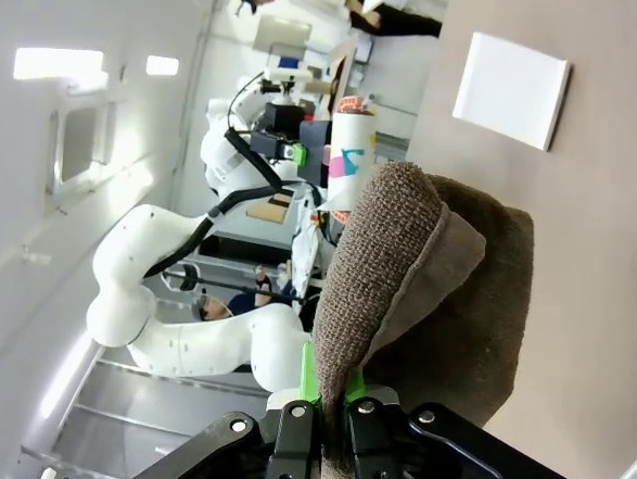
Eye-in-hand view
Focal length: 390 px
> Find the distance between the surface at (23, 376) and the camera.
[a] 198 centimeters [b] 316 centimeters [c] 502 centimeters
a
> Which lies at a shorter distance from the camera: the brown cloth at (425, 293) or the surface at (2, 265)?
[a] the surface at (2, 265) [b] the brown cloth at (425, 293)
b
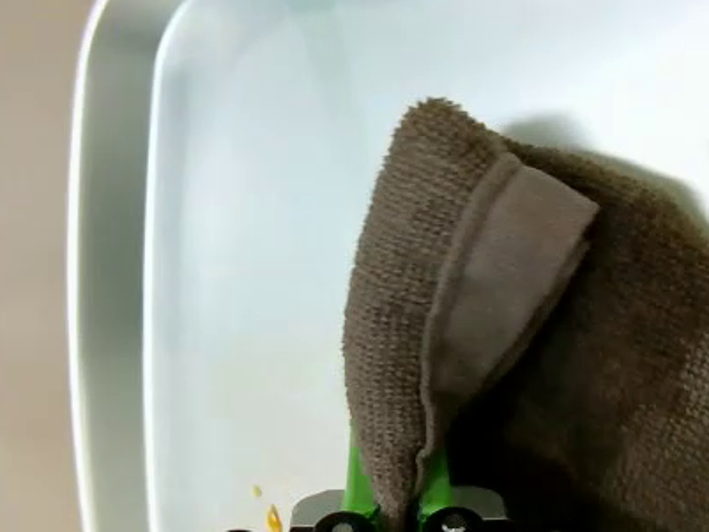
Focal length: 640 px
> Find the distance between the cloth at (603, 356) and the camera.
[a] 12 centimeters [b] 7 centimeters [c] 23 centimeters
a
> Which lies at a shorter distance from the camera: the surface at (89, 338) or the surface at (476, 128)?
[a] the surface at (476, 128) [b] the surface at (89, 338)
a
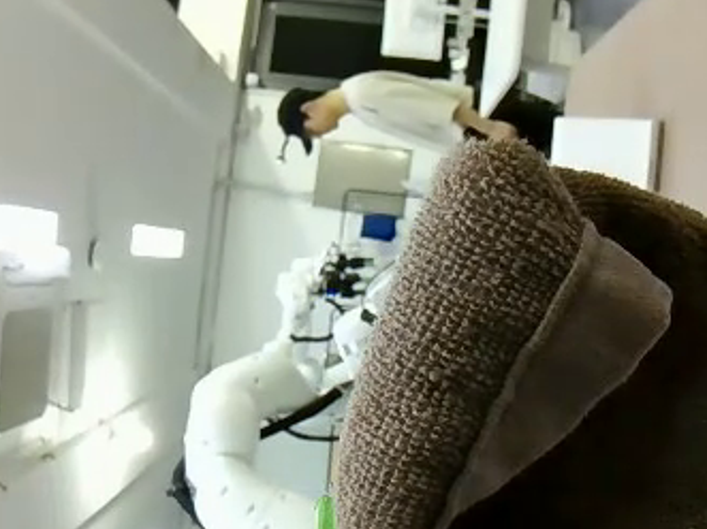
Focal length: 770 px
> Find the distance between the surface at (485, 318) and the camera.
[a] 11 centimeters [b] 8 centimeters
a
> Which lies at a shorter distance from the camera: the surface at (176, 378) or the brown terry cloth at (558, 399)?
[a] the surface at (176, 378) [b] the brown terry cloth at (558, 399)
b
